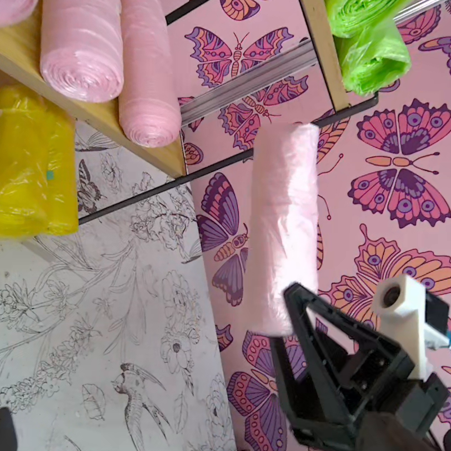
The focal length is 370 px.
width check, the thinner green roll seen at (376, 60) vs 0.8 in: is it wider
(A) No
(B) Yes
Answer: B
